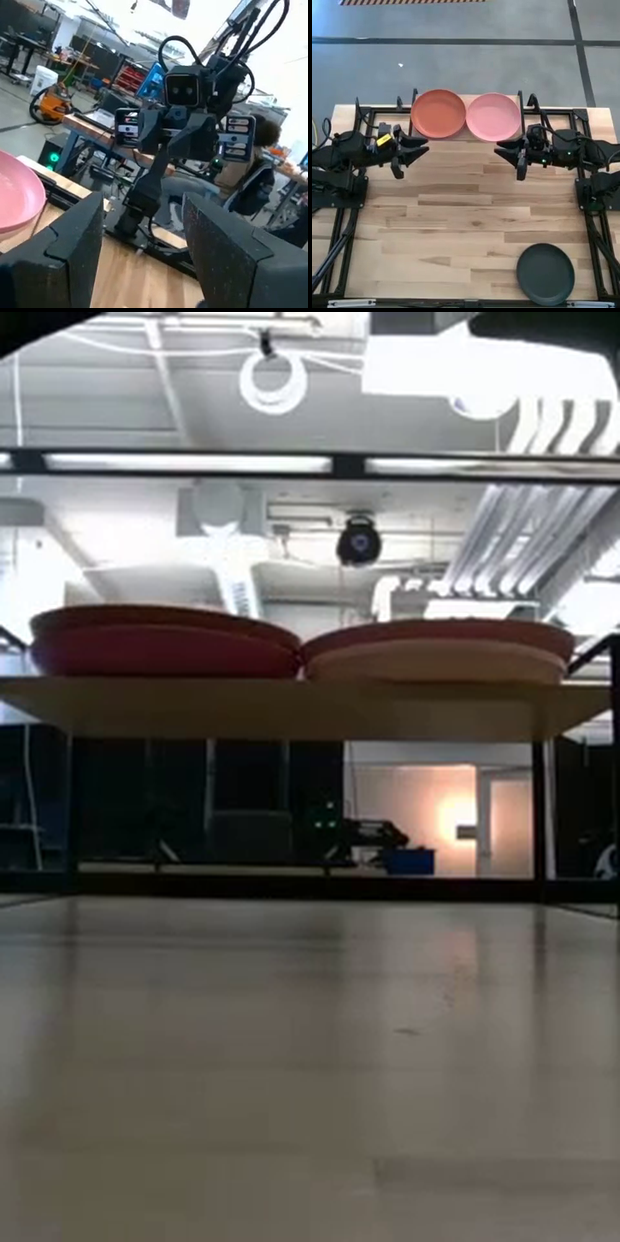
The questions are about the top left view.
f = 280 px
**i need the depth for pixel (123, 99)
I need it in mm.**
2345

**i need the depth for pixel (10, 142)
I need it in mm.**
3057

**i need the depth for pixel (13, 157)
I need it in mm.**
407

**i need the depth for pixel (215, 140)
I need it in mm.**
353

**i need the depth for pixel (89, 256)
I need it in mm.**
75

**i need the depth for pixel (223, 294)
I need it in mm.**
76

